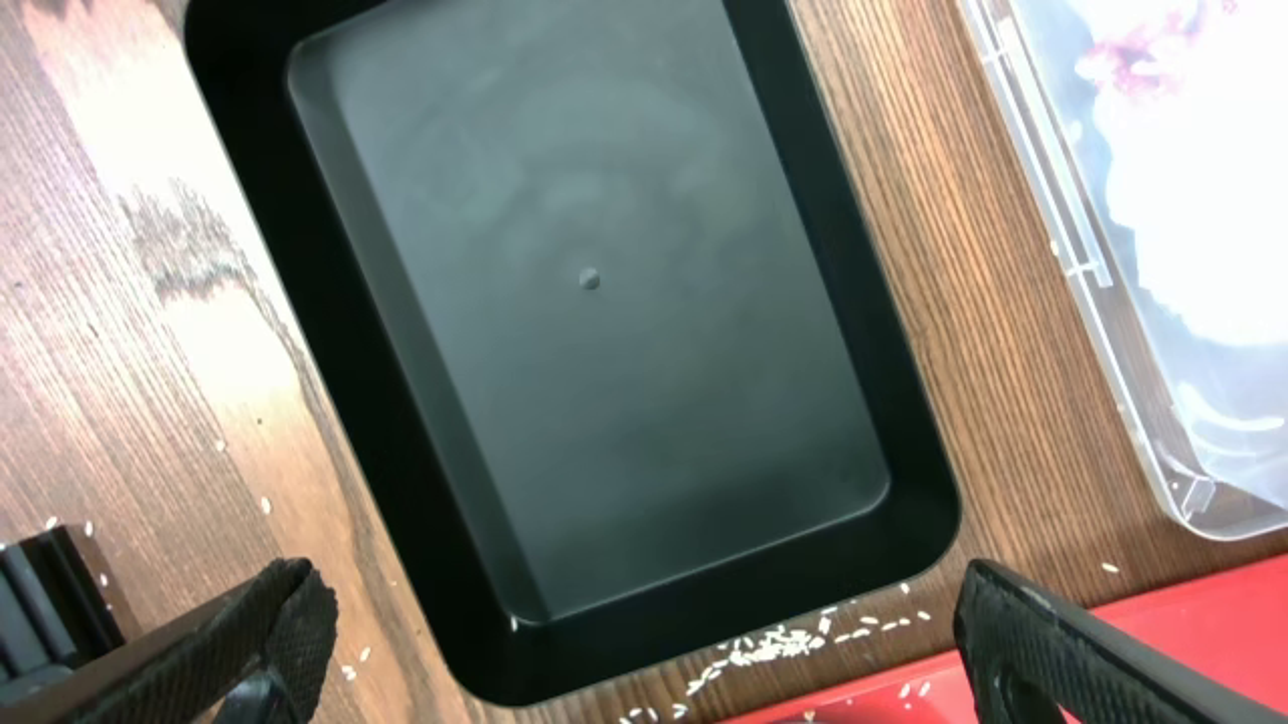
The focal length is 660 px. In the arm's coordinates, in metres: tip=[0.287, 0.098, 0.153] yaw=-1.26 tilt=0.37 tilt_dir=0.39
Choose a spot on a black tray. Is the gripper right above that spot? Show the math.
Black tray: at (588, 292)
Where the gripper would land: (655, 414)
Offset right in the image ≈ -0.027 m
Offset up in the image ≈ 0.047 m
Image right, in the arm's axes = (cos(yaw), sin(yaw)) = (cos(-1.26), sin(-1.26)) = (0.306, -0.952)
Image up, in the arm's axes = (-sin(yaw), cos(yaw)) = (0.952, 0.306)
Move = offset right · image right + offset up · image up = -0.027 · (0.306, -0.952) + 0.047 · (0.952, 0.306) = (0.036, 0.040) m
Goal = tip + move = (0.287, 0.098) + (0.036, 0.040) = (0.323, 0.138) m
Distance to move = √(0.036² + 0.040²) = 0.054 m
Lined up (within 0.02 m)? 0.054 ≥ 0.02, so no
